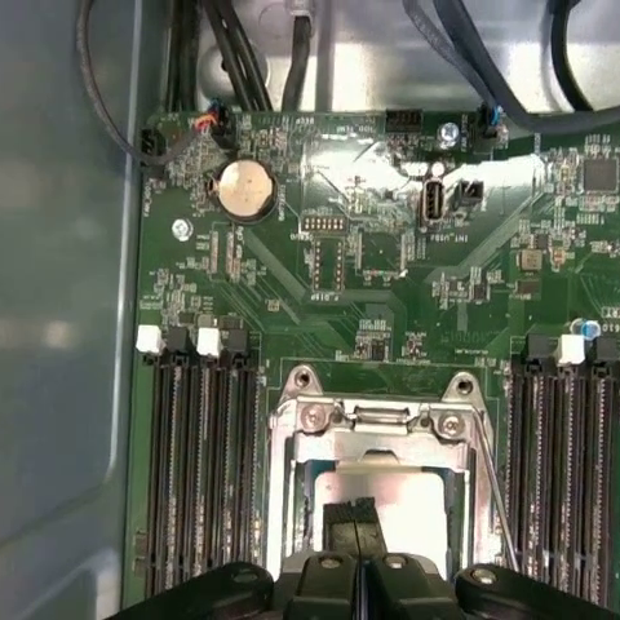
### If the camera's axes are x right, y down, z forward, what are the coordinates of the chip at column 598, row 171 relative to the camera, in mm?
(95, -49, 174)

